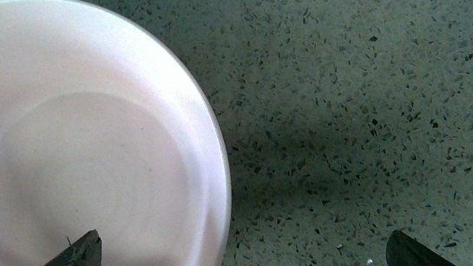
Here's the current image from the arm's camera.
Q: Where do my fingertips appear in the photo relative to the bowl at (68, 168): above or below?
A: Below
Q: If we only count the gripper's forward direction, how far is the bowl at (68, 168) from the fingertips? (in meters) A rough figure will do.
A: Roughly 0.04 m
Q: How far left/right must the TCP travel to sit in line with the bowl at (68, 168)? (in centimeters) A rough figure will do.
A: Left 7 cm
